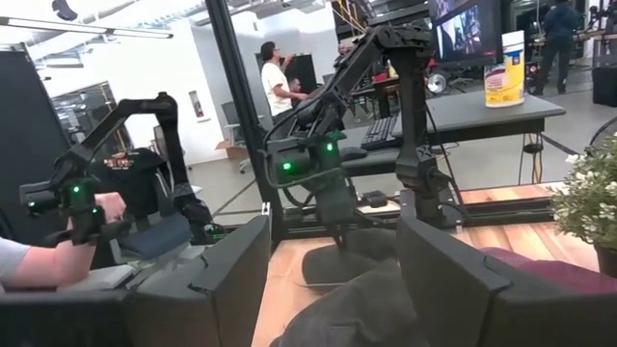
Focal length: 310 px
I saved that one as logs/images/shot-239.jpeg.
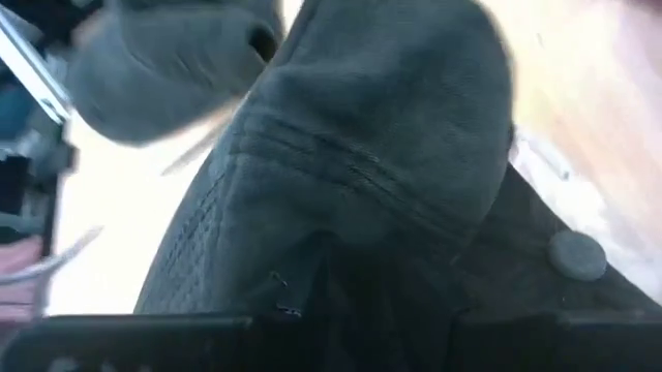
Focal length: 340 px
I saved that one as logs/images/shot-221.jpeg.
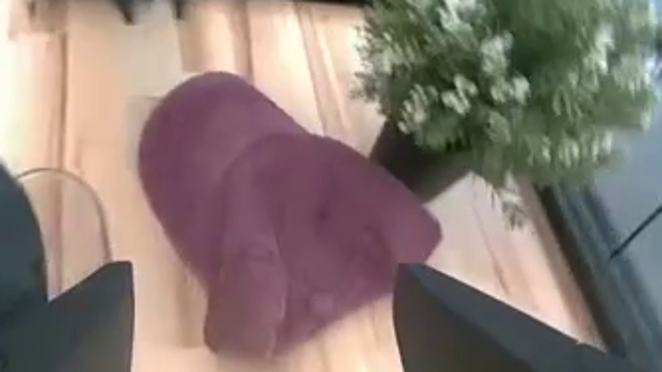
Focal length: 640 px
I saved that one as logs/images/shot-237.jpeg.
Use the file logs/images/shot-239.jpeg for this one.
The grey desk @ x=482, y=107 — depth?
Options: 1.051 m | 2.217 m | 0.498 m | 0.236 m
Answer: 1.051 m
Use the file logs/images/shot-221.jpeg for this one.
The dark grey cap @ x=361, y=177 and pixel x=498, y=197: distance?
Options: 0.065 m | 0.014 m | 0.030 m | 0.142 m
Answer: 0.065 m
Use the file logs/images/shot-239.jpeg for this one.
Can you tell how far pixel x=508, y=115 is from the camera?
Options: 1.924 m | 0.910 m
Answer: 0.910 m
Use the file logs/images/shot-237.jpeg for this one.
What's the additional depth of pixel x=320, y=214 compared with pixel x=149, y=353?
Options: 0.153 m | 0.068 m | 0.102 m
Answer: 0.068 m
